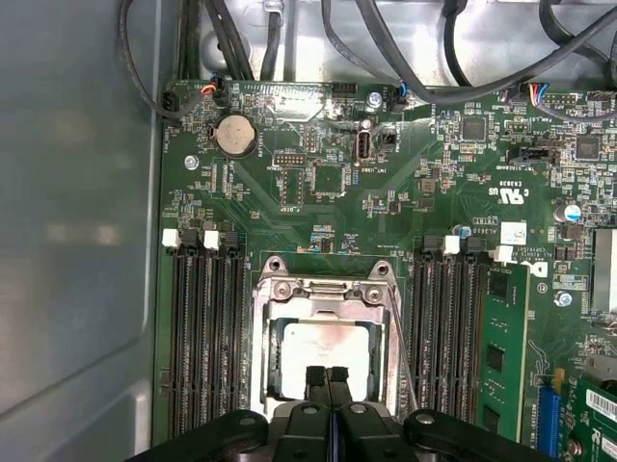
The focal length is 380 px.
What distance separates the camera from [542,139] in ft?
0.638

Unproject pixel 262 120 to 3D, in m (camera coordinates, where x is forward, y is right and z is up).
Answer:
(0.200, -0.023, 0.060)

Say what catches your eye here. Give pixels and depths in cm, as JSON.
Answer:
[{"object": "cpu", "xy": [322, 341], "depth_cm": 19.1}, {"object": "cover", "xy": [329, 290], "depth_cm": 19.3}, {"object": "motherboard", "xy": [318, 211], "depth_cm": 19.9}, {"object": "lever", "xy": [403, 347], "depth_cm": 19.5}]

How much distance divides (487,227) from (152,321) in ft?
0.593

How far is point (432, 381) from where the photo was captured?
0.195 m

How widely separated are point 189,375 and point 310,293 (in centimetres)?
7.8

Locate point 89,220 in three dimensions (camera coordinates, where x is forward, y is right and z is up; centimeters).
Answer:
(14.6, -8.4, 0.6)

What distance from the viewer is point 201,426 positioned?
0.100 m

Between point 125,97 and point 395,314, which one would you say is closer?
point 125,97

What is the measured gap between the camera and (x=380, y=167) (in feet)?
0.649

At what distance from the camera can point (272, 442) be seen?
0.344ft

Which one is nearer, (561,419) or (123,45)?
(123,45)

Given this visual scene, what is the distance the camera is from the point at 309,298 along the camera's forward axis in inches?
7.60

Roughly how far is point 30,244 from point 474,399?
202mm

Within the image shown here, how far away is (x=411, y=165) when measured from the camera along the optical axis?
0.197 m

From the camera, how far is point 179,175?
0.662 feet

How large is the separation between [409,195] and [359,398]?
4.16 inches
